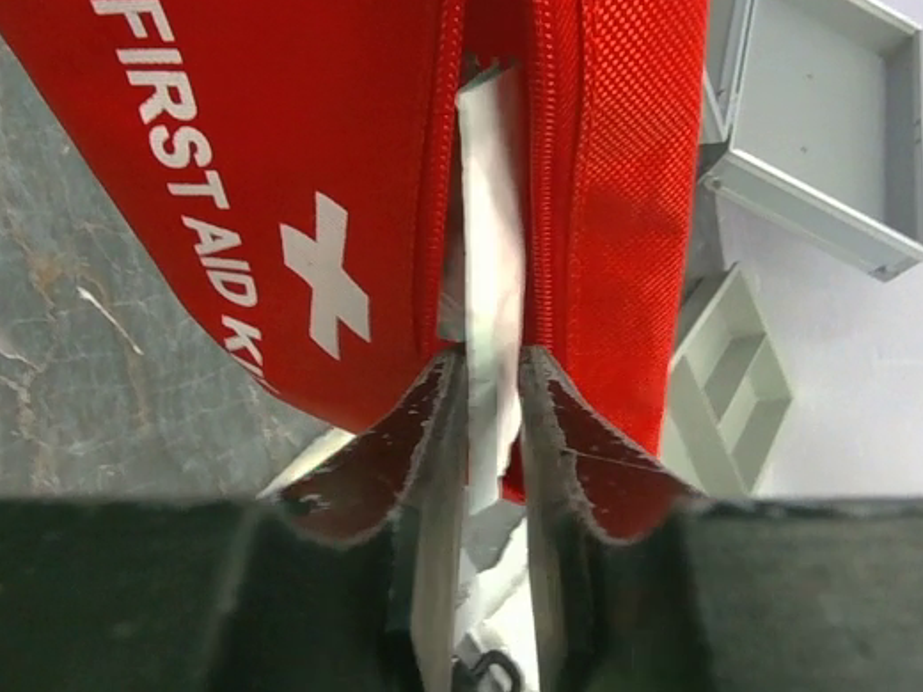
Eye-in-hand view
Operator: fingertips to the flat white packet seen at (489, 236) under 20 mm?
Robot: nope
